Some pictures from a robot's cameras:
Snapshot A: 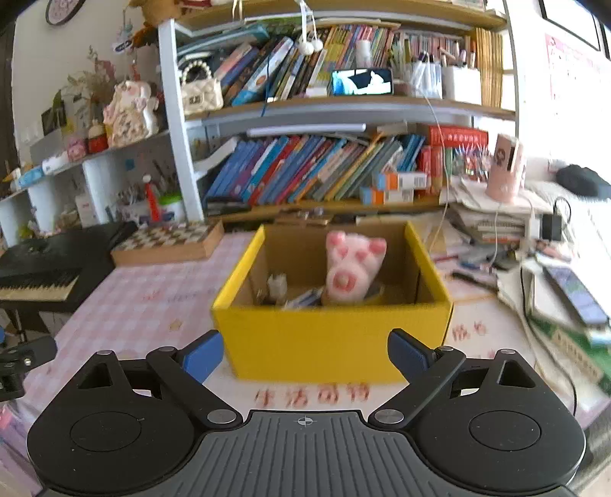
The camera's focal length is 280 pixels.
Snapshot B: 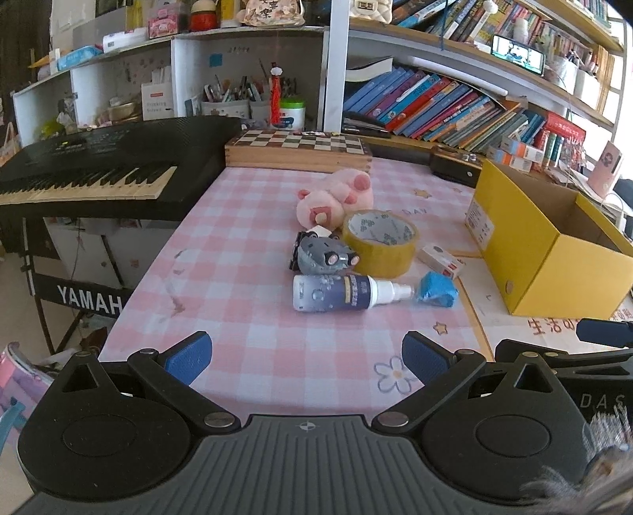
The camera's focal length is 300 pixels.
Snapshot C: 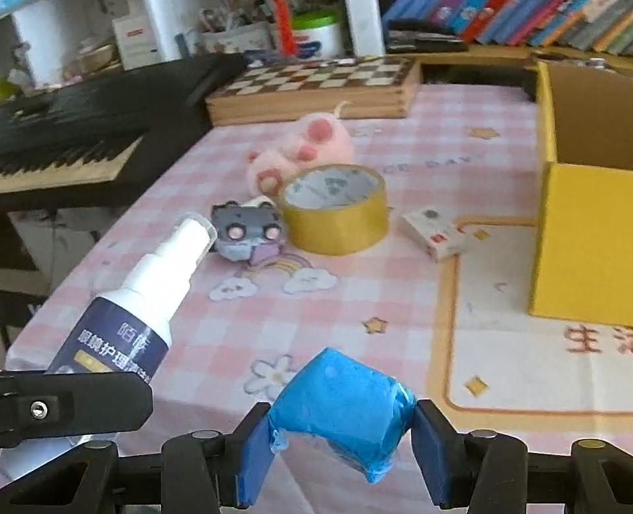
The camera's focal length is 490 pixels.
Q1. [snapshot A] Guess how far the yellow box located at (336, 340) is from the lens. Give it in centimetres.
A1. around 26.5 cm

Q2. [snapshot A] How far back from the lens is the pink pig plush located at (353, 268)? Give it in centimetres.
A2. around 35.8 cm

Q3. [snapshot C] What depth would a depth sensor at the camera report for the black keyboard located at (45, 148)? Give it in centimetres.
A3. around 77.1 cm

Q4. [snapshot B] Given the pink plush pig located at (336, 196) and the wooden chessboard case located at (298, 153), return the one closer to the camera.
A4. the pink plush pig

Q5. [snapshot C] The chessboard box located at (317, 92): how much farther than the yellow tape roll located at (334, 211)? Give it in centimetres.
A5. around 23.8 cm

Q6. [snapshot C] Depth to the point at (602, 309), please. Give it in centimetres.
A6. around 28.3 cm

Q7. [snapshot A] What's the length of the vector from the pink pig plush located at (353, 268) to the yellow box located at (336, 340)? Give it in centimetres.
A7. around 11.9 cm

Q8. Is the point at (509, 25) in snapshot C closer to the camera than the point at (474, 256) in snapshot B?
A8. no

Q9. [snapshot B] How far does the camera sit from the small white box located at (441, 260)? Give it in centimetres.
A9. around 33.0 cm

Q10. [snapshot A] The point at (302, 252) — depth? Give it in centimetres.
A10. around 45.3 cm

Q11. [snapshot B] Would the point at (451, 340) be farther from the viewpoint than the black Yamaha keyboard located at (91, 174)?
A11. no

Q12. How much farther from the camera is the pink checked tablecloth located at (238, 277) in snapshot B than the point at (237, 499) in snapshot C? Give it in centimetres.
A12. 21.4 cm

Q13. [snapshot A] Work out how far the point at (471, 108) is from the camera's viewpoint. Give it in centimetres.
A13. around 57.3 cm

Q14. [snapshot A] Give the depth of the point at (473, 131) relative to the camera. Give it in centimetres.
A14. around 68.8 cm

